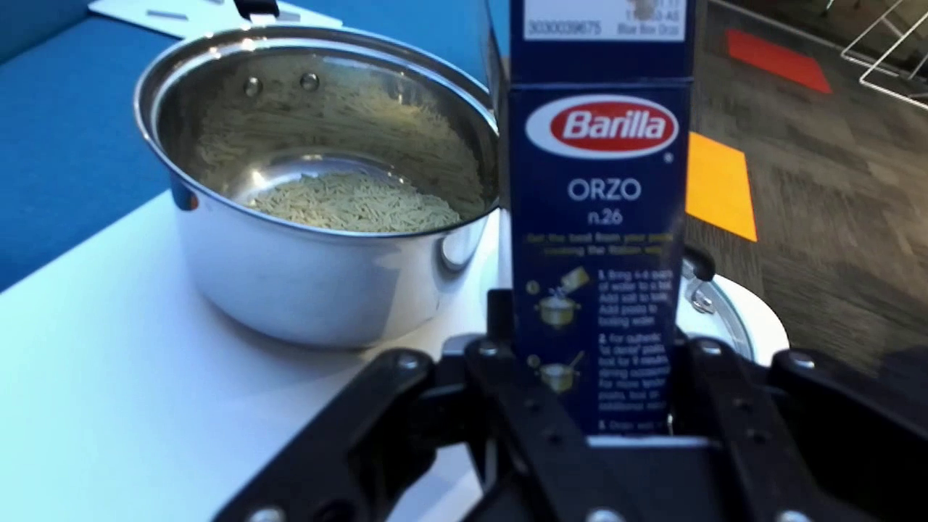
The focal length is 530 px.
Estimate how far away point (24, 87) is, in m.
0.646
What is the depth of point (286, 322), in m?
0.247
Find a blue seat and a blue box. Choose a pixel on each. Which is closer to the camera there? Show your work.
Blue seat: pixel (64, 145), depth ≈ 59.3 cm
Blue box: pixel (602, 174), depth ≈ 12.1 cm
Depths: 12.1 < 59.3
Closer: blue box
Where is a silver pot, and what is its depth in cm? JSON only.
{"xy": [312, 283], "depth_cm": 22.4}
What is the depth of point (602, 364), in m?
0.130
